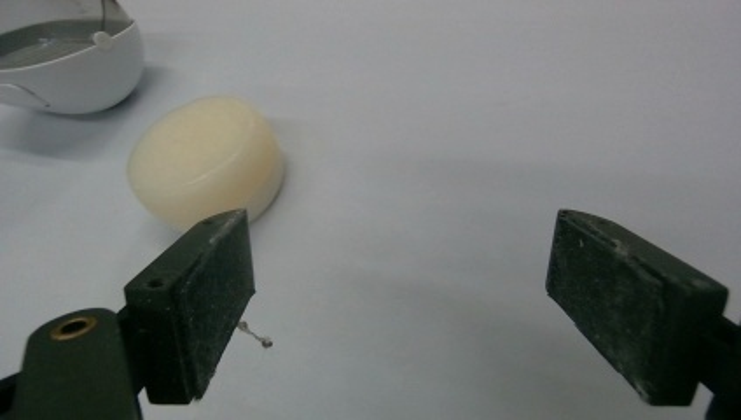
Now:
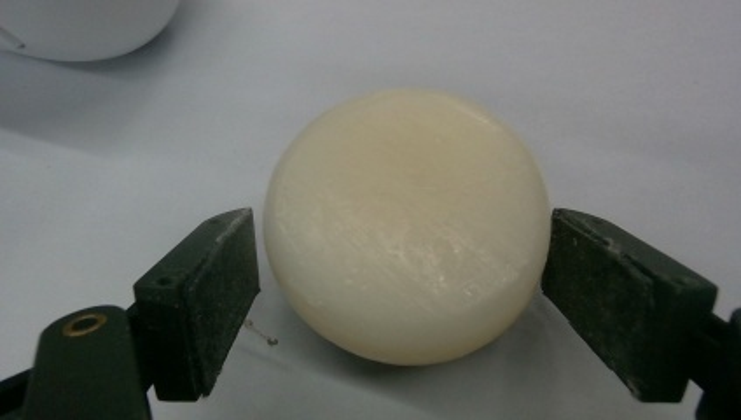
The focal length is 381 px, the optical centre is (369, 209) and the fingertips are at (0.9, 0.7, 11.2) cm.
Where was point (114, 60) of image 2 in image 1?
[102, 113]
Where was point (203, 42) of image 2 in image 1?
[153, 97]
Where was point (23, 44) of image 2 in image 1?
[48, 104]
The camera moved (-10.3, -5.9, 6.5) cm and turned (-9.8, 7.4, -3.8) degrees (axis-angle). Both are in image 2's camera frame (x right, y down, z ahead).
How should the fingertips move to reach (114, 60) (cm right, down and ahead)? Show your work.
In image 1: (102, 113)
Lens distortion: small
Without the rotation = (102, 113) rotated by (9.8, -7.4, 3.8) degrees = (8, 1)
Parallax in x = 8 - 114 = -106 px
Pixels from centre = 8 - 369 = -361 px
Depth = (focal length * move right - pixels from centre * move ahead) / parallax = (381 * (-10.3) - (-361) * 6.5) / (-106) = (-3924.3 - (-2346.5)) / (-106) = -1577.8 / (-106) = 14.9 cm
Right of the camera = (x - centre x) * depth / focal length = (114 - 369) * 14.9 / 381 = -10.0 cm
Down from the camera = (y - centre y) * depth / focal length = (60 - 209) * 14.9 / 381 = -5.8 cm
From the fingertips = (right, down, depth) - fingertips = (-10.0, -5.8, 14.9) - (0.9, 0.7, 11.2) = (-10.9, -6.5, 3.7) cm
Would closing now pinch that exact spot? no
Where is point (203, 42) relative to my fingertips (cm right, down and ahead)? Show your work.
In image 1: (153, 97)
Lens distortion: small
Without the rotation = (153, 97) rotated by (9.8, -7.4, 3.8) degrees = (74, -12)
Parallax in x = 74 - 203 = -129 px
Pixels from centre = 74 - 369 = -295 px
Depth = (focal length * move right - pixels from centre * move ahead) / parallax = (381 * (-10.3) - (-295) * 6.5) / (-129) = (-3924.3 - (-1917.5)) / (-129) = -2006.8 / (-129) = 15.6 cm
Right of the camera = (x - centre x) * depth / focal length = (203 - 369) * 15.6 / 381 = -6.8 cm
Down from the camera = (y - centre y) * depth / focal length = (42 - 209) * 15.6 / 381 = -6.8 cm
From the fingertips = (right, down, depth) - fingertips = (-6.8, -6.8, 15.6) - (0.9, 0.7, 11.2) = (-7.7, -7.5, 4.4) cm
Would closing now pinch that exact spot? no
